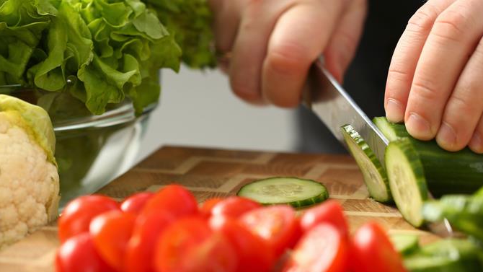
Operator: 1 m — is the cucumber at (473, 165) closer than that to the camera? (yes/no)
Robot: yes
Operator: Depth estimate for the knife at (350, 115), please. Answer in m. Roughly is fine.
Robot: 0.75 m
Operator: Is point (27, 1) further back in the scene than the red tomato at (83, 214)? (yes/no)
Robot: yes
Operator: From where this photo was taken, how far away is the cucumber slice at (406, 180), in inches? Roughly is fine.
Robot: 26 in
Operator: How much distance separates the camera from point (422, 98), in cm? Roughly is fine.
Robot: 69 cm
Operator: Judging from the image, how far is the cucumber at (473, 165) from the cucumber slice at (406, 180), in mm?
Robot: 67 mm
